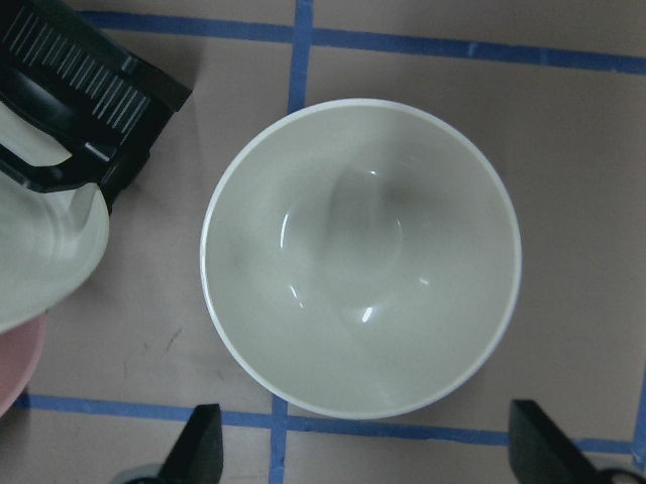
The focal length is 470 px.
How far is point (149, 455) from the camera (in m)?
0.310
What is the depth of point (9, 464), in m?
0.310
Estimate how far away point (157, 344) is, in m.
0.299
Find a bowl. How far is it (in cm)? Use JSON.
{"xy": [359, 244], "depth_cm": 29.1}
